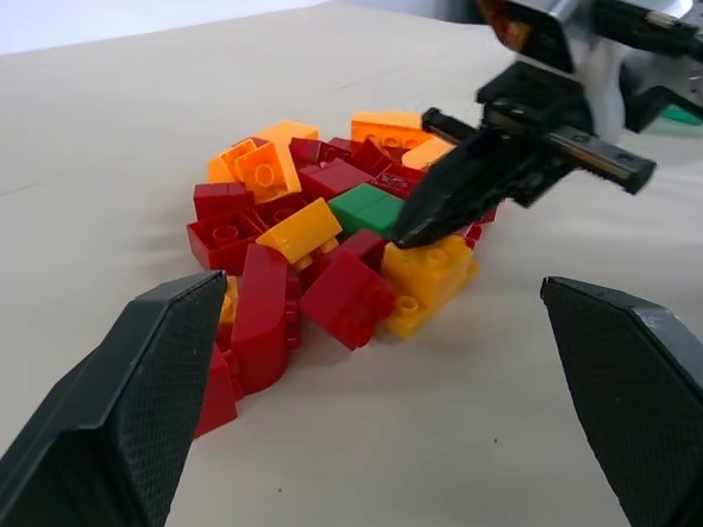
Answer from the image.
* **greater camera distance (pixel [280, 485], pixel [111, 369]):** pixel [280, 485]
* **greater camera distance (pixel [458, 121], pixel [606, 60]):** pixel [458, 121]
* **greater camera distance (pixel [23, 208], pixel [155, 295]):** pixel [23, 208]
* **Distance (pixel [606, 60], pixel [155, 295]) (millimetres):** 196
